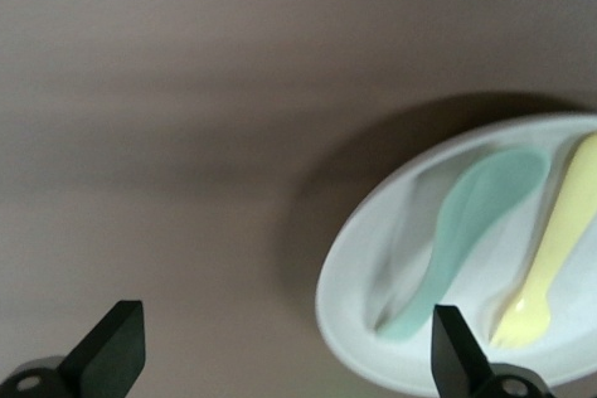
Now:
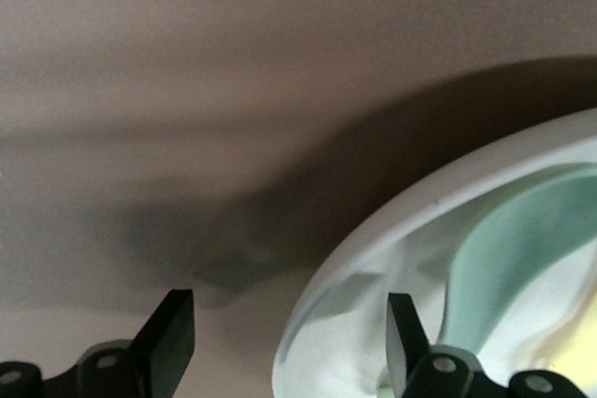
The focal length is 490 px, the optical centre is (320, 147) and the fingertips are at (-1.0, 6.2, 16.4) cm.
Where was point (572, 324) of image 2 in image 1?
[521, 284]
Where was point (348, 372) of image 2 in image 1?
[358, 305]
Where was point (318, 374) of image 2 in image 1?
[343, 302]
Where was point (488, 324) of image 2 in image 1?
[452, 274]
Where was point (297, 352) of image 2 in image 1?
[331, 282]
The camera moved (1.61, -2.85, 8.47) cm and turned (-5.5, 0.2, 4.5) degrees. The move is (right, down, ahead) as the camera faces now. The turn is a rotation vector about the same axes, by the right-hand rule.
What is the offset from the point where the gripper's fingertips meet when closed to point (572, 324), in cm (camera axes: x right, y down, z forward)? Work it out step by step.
Match in image 1: (521, 284)
Lens distortion: small
Corrected for the turn = (521, 284) rotated by (5.5, -0.2, -4.5) degrees = (523, 219)
Disparity in y = 219 − 324 = -105 px
Pixels from centre = 219 − 147 = 72 px
Depth = (focal length × move down − pixels from centre × move ahead) / disparity = (490 × (-2.85) − 72 × 8.47) / (-105) = (-1396.5 − 609.84) / (-105) = -2006.34 / (-105) = 19.1 cm
Right of the camera ≈ 10.0 cm
Down from the camera ≈ 7.0 cm
From the fingertips = (right, down, depth) − fingertips = (10.0, 7.0, 19.1) − (-1.0, 6.2, 16.4) = (11.0, 0.8, 2.7) cm
Would the fingertips close on that exact spot? no
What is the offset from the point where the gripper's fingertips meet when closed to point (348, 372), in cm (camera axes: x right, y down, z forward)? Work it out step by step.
Match in image 1: (358, 305)
Lens distortion: small
Corrected for the turn = (358, 305) rotated by (5.5, -0.2, -4.5) degrees = (365, 251)
Disparity in y = 251 − 372 = -121 px
Pixels from centre = 251 − 147 = 104 px
Depth = (focal length × move down − pixels from centre × move ahead) / disparity = (490 × (-2.85) − 104 × 8.47) / (-121) = (-1396.5 − 880.88) / (-121) = -2277.38 / (-121) = 18.8 cm
Right of the camera = (x − centre x) × depth / focal length = (348 − 320) × 18.8 / 490 = 1.1 cm
Down from the camera = (y − centre y) × depth / focal length = (372 − 147) × 18.8 / 490 = 8.6 cm
From the fingertips = (right, down, depth) − fingertips = (1.1, 8.6, 18.8) − (-1.0, 6.2, 16.4) = (2.1, 2.4, 2.4) cm
Would the fingertips close on that exact spot? no
